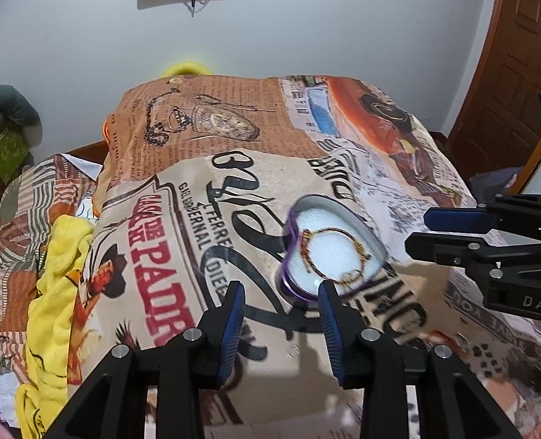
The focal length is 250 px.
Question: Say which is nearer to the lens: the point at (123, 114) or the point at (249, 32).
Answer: The point at (123, 114).

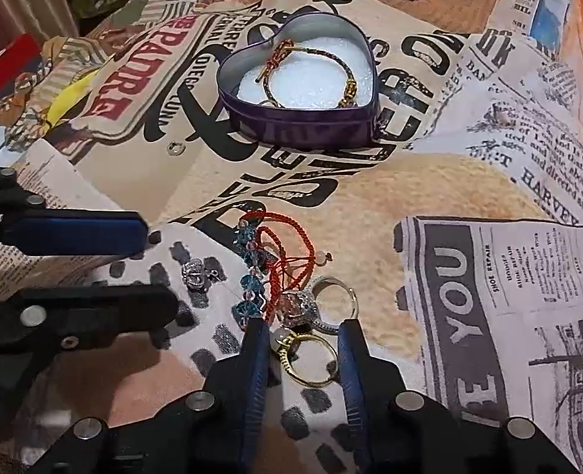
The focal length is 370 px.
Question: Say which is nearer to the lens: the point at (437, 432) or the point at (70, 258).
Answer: The point at (437, 432).

